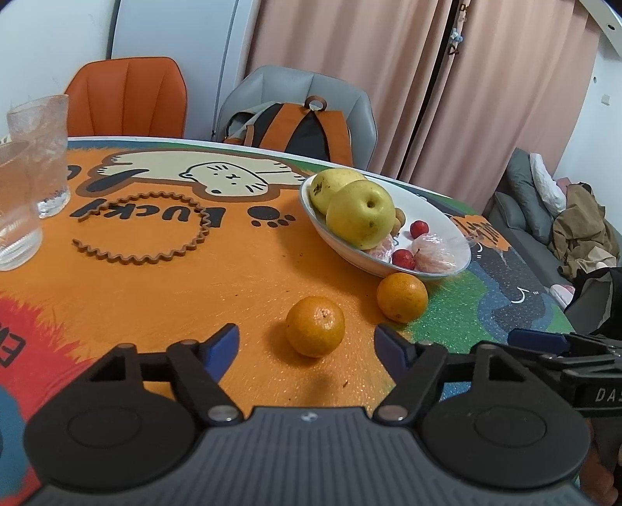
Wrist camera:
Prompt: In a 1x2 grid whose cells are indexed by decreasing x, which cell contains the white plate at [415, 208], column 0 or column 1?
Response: Column 0.

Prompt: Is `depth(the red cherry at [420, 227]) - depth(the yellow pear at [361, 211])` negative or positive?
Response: Positive.

